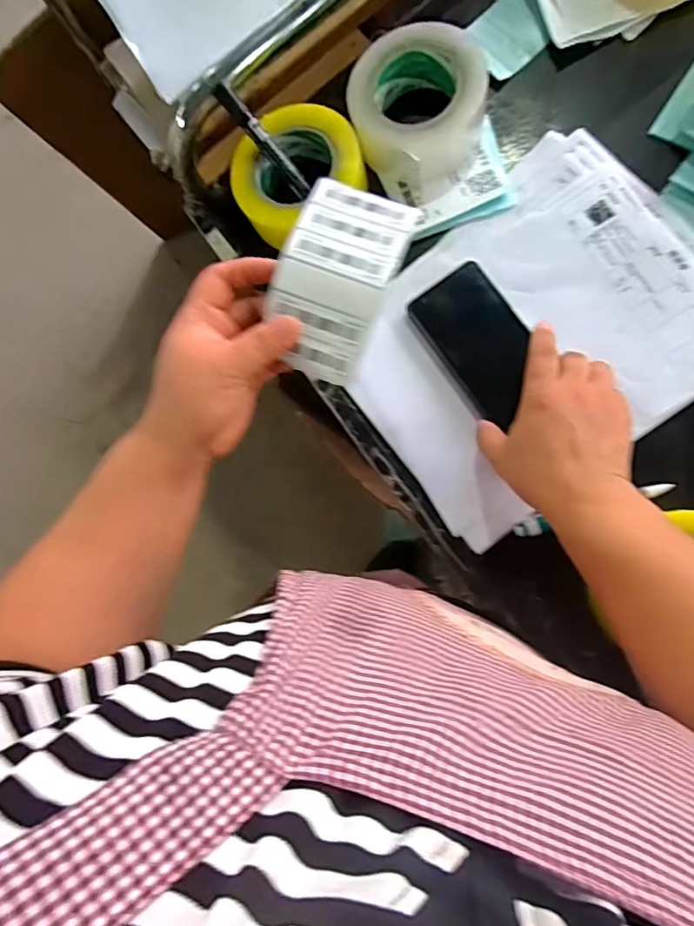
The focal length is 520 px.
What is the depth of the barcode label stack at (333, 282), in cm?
34.3
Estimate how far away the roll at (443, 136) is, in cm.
48.7
